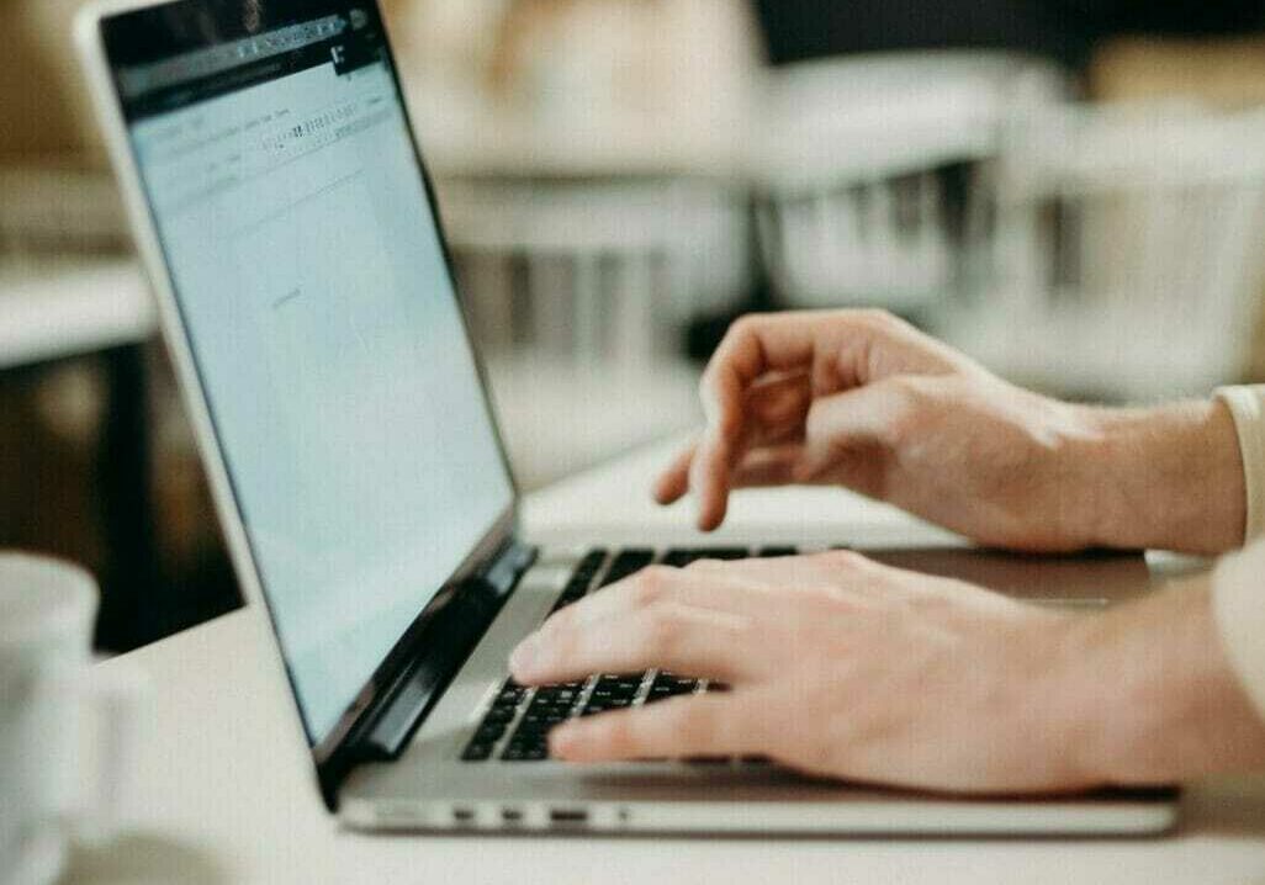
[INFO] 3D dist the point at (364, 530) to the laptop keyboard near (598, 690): 10 centimetres
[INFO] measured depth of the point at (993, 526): 92 centimetres
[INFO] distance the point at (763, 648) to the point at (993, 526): 21 centimetres
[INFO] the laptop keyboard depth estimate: 78 centimetres
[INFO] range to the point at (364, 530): 80 centimetres
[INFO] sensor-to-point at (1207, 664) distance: 71 centimetres
